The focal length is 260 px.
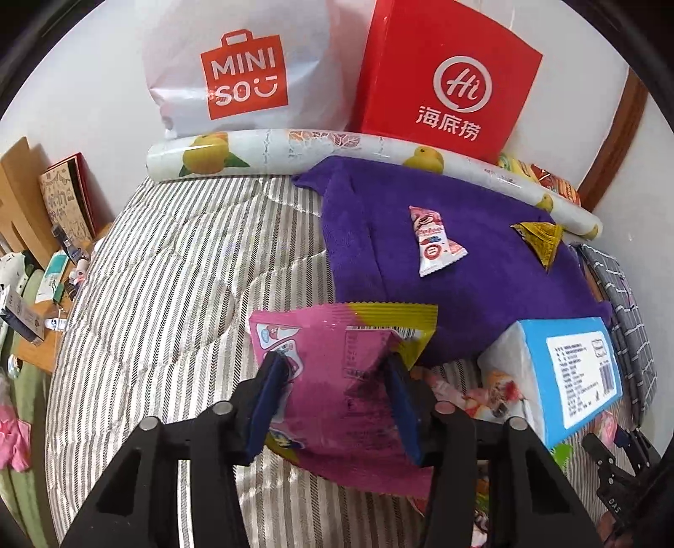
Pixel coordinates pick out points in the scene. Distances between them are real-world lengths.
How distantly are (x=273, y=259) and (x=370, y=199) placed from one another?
12.5cm

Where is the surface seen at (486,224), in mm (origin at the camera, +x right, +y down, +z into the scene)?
(198, -88, 285)

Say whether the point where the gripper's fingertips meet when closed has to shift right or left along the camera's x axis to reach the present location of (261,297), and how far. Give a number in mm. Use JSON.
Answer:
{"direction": "left", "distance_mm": 52}

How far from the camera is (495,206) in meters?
0.289

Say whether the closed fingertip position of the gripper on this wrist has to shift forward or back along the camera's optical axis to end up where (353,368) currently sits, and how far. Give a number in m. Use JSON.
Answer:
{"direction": "back", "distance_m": 0.023}

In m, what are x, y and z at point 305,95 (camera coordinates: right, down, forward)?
(-0.030, -0.212, 0.217)

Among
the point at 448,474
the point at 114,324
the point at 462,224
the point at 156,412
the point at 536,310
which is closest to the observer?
the point at 448,474

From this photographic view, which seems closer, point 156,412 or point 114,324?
point 156,412

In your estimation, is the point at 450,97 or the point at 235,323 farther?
the point at 450,97

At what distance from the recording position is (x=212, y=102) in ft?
0.667

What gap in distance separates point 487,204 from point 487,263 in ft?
0.347

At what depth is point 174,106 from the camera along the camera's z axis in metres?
0.199

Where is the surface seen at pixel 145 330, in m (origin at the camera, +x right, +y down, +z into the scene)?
(-0.138, 0.028, 0.154)

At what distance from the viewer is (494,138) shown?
0.275 m

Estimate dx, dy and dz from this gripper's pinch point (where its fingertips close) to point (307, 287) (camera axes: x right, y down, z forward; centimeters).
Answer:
(-1.9, -3.9, 6.6)

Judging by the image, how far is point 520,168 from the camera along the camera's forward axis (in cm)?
35.1

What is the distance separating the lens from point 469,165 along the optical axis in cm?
26.8

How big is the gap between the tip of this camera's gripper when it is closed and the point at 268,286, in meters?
0.087

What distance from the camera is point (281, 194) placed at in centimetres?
25.9

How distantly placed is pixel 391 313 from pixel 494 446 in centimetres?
7.4

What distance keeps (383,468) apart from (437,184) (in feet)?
0.956

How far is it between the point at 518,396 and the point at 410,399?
0.081 m

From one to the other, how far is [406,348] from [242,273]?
13.8 cm

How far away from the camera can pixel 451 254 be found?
0.173 meters

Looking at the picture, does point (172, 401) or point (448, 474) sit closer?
point (448, 474)

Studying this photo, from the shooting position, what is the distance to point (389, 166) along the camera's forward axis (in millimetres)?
259

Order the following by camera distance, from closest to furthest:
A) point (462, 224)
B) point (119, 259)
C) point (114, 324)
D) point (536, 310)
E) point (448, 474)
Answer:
point (448, 474) → point (114, 324) → point (119, 259) → point (536, 310) → point (462, 224)
